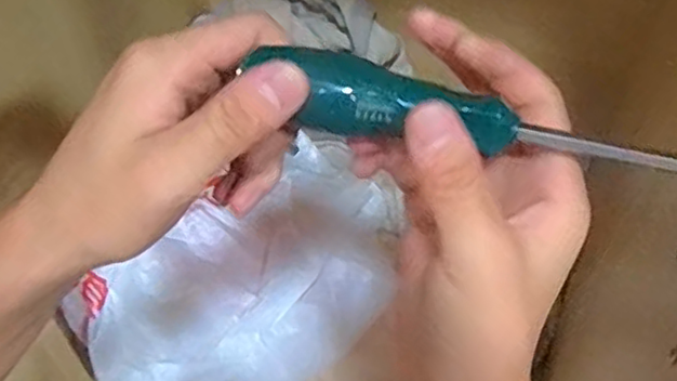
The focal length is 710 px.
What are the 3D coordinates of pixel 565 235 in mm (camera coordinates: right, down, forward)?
(83, 16, 257)

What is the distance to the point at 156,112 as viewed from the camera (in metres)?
0.24

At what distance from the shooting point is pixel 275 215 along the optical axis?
72.1 centimetres

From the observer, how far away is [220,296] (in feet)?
2.18

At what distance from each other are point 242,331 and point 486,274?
1.447 ft

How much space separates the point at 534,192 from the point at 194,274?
0.46m

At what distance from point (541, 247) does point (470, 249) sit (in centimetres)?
3.3

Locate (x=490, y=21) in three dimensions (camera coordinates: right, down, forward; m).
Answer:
(0.216, -0.241, 0.987)

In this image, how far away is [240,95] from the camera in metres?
0.23

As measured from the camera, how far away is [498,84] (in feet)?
0.87

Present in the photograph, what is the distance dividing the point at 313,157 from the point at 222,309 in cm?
27.1

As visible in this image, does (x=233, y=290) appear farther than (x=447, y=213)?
Yes

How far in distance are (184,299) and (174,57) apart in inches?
17.32

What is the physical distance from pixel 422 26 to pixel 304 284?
1.415 ft

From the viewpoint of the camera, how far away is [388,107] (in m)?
0.24

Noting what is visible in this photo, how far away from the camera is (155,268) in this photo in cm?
65.2

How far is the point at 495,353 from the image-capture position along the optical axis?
0.803 feet

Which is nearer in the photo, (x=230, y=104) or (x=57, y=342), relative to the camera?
(x=230, y=104)

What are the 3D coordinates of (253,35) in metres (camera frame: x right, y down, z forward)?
(-0.031, -0.057, 0.257)

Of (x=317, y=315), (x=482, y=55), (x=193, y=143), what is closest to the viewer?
(x=193, y=143)

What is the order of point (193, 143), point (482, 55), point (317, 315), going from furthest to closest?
point (317, 315) > point (482, 55) > point (193, 143)

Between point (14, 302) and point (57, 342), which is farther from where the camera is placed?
point (57, 342)

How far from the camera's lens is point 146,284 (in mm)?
642
